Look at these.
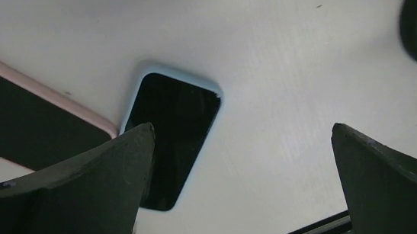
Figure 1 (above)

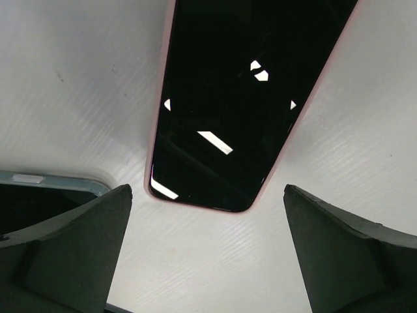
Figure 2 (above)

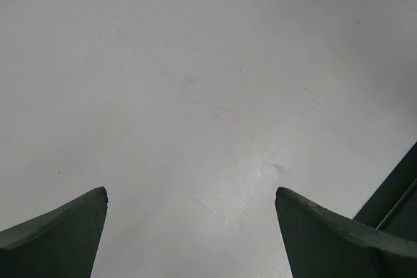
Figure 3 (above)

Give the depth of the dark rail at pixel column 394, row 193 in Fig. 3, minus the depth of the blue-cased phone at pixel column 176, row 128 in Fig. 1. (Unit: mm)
117 mm

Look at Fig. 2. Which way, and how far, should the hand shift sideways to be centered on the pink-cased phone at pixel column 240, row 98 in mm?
17 mm to the right

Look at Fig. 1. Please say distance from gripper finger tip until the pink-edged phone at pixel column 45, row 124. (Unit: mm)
193 mm

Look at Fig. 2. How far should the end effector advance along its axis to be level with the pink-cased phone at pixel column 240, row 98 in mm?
22 mm

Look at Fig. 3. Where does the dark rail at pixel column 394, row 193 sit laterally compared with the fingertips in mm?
281 mm to the right

